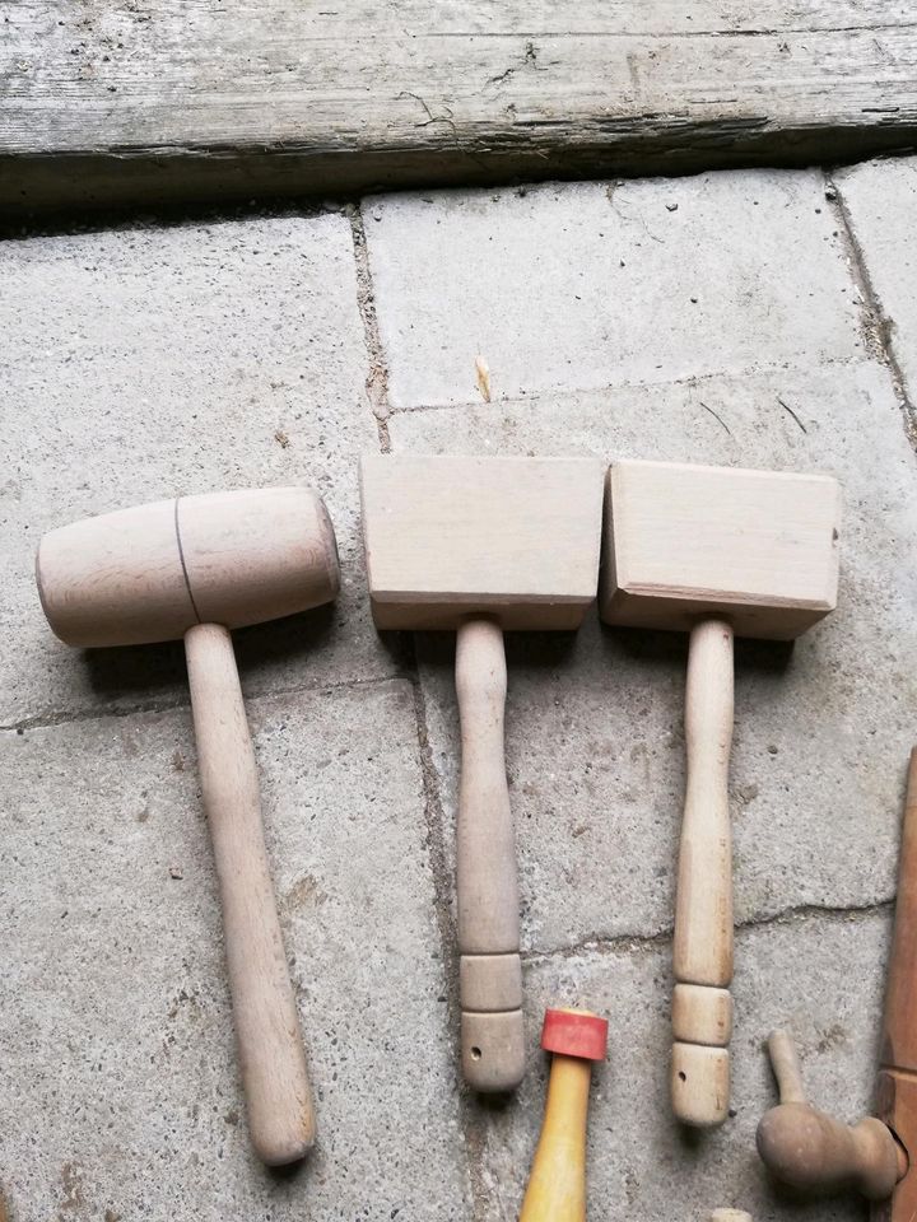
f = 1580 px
Say the depth of the spot at (x=264, y=386). Measure in cm. Format: JSON
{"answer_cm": 81.1}
Could you estimate how far the spot at (x=26, y=937) is from the camera (cm)? Format: JSON
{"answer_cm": 72.8}
Please report the distance between the lens and the wooden tool shaft near (x=250, y=906). Measure in cm. Format: JSON
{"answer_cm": 70.2}
Tell me the distance from the viewpoint to the square wooden mallet near (x=712, y=598). Measure in cm. Format: JSON
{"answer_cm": 72.9}
distance from camera to the wooden mallet near (x=200, y=605) (cm)? Format: JSON
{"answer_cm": 72.0}
Estimate the distance between the camera and the light beech wood head near (x=189, y=567). Measure in cm. Format: JSON
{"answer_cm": 71.2}
Compute the depth of the spot at (x=508, y=201) in camera coordinates. Measure in cm. Format: JSON
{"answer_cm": 85.6}
